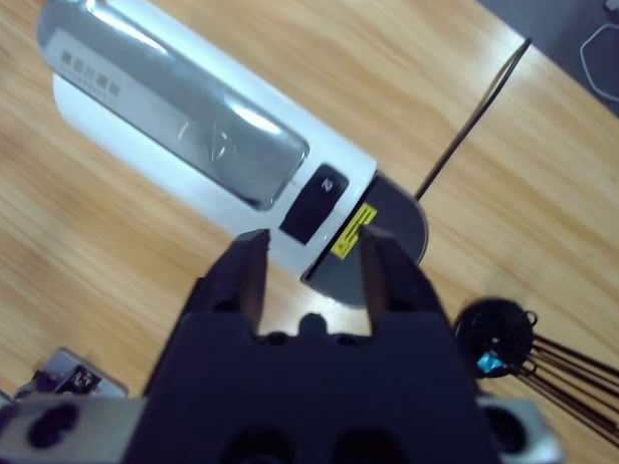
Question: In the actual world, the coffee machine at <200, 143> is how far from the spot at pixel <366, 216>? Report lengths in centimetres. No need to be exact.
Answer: Roughly 12 centimetres.

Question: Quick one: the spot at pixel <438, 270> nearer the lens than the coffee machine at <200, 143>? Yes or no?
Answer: No.

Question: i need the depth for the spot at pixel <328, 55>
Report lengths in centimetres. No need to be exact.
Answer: Roughly 39 centimetres.

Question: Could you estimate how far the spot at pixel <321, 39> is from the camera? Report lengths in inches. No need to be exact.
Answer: Roughly 15 inches.

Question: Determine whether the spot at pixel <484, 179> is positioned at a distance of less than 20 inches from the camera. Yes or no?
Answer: Yes.

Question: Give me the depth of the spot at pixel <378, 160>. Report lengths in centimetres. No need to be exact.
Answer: Roughly 40 centimetres.

